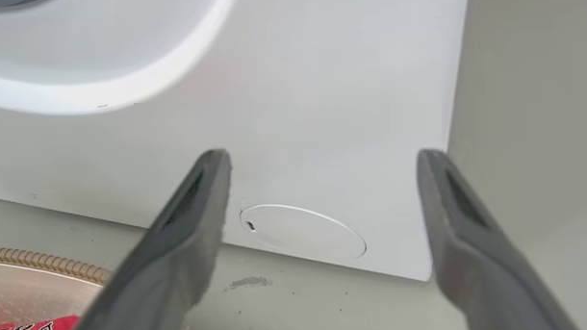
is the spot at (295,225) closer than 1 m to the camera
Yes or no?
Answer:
Yes.
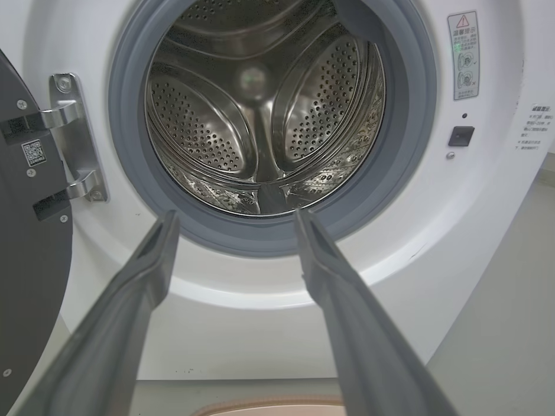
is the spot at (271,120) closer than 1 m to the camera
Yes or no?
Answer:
Yes.
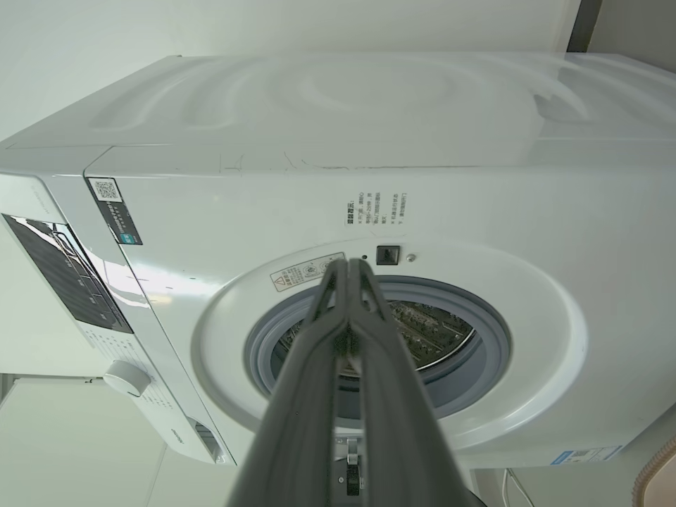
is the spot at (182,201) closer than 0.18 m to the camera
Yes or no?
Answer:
No.
